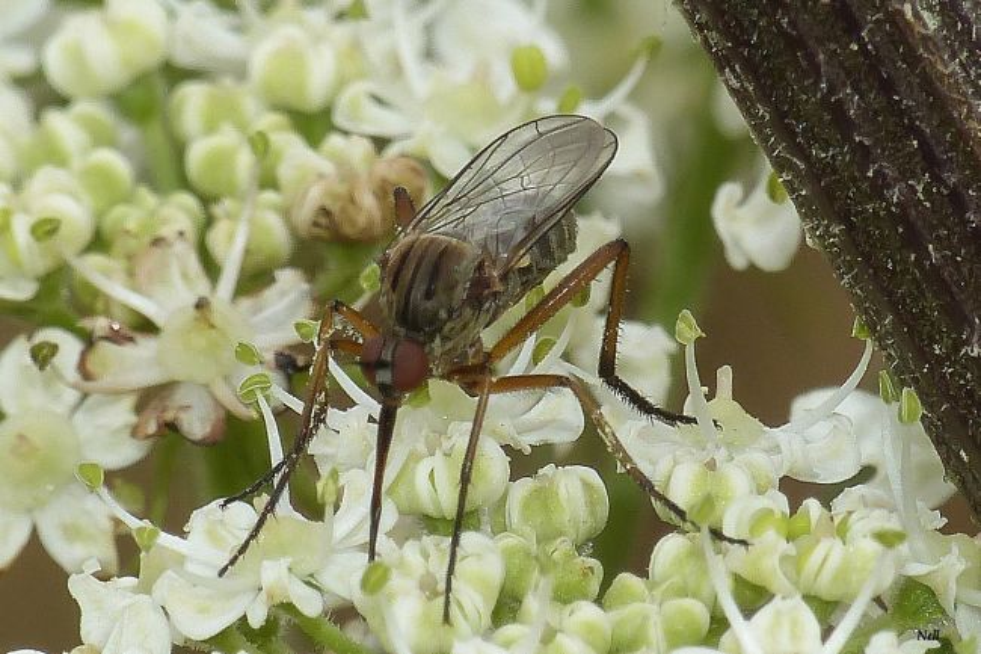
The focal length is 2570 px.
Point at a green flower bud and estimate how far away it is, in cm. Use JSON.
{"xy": [444, 479], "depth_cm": 4.9}
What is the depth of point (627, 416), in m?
0.052
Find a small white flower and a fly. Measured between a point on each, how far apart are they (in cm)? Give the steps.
Small white flower: at (189, 336), depth: about 5.5 cm
Fly: at (473, 292), depth: about 5.2 cm
Difference in the image plane: about 0.6 cm
Depth difference = 5.5 - 5.2 = 0.3 cm
Total distance = sqrt(difference in the image plane^2 + depth difference^2) = sqrt(0.6^2 + 0.3^2) = 0.7 cm
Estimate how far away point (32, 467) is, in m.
0.056
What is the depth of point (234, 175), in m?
0.057
